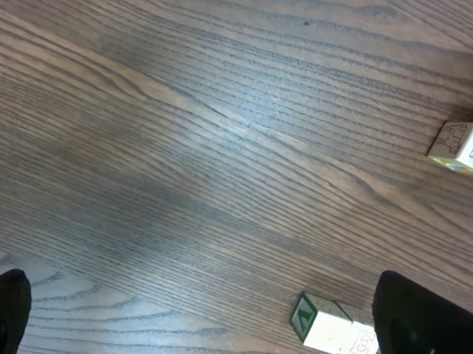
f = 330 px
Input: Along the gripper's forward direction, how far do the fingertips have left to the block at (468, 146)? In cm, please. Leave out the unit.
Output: 15.0
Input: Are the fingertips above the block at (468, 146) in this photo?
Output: no
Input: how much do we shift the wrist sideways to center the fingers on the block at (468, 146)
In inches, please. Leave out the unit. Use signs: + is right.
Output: 7.8
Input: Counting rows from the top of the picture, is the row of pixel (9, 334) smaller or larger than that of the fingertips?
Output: larger
